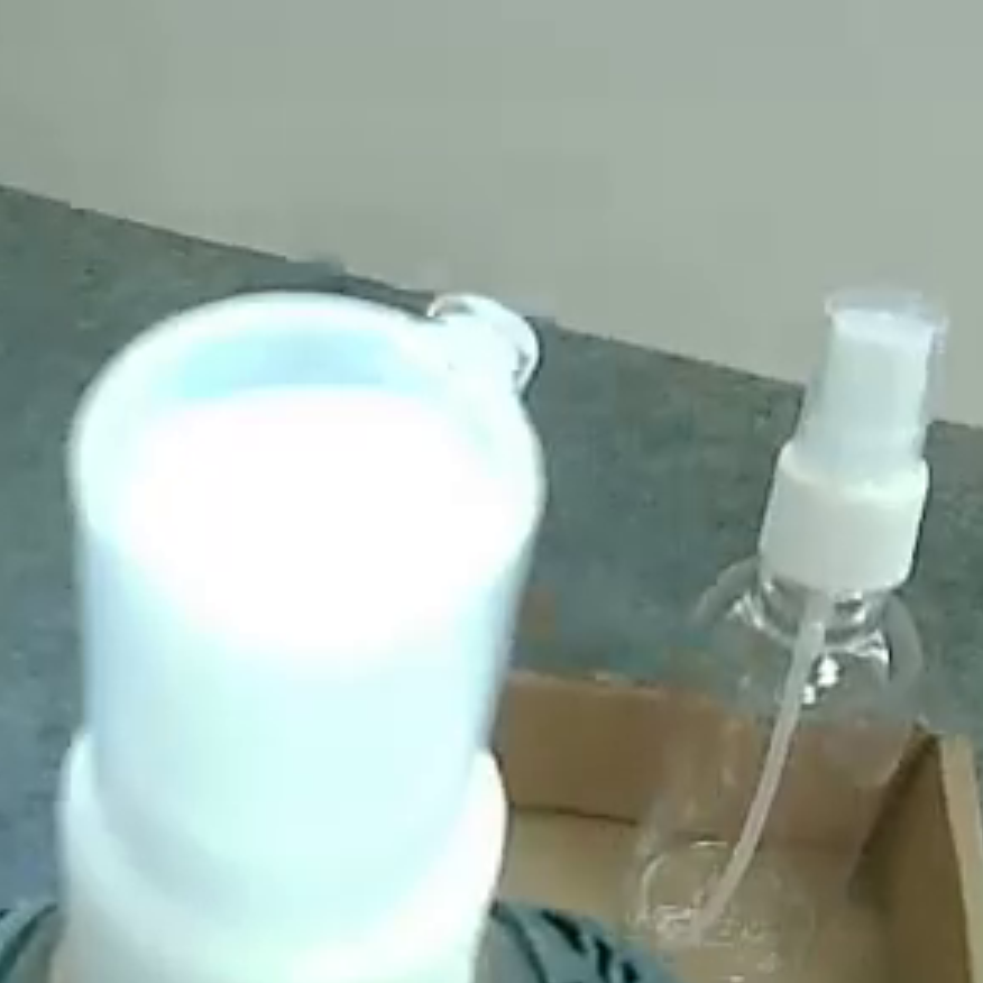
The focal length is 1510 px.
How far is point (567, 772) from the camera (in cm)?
33.0
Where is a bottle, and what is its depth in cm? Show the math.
Position in the image: (799, 671)
Edge pixels: (702, 600), (921, 677)
Size in pixels = √((921 - 702)² + (677 - 600)²) = 232 px
True size ≈ 3.7 cm
Distance = focal length · true size / size in pixels = 1510 · 3.7 / 232 = 24.1 cm
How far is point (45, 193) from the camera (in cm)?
53.6
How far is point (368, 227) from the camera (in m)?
0.487
